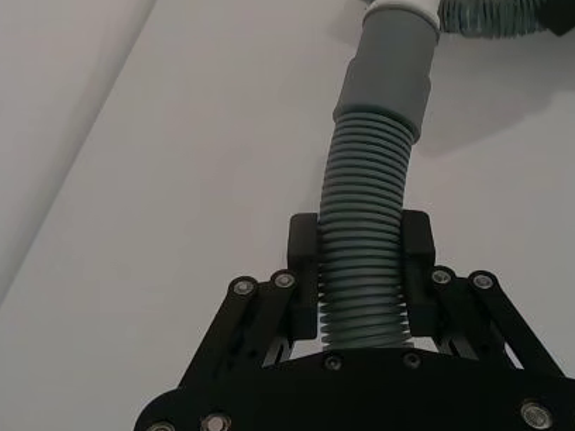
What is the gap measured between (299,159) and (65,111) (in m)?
0.185

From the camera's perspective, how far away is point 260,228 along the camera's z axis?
0.977 ft

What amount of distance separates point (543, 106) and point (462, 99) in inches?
1.68

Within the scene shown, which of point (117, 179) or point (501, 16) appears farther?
point (117, 179)

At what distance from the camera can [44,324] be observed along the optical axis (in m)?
0.312

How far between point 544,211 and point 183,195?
0.634 ft

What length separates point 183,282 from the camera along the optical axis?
0.976 feet

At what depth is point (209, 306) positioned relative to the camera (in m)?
0.288

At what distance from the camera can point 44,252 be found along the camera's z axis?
1.095 feet

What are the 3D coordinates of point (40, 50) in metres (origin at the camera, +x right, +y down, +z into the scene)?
(-0.162, -0.110, 0.373)

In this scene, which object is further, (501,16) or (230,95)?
(230,95)

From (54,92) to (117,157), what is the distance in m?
0.081

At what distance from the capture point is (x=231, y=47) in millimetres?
364

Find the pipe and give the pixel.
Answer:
[365, 240]

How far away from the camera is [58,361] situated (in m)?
0.299

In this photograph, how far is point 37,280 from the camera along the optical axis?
32.6 cm

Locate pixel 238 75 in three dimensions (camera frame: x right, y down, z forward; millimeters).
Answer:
(-30, -89, 350)
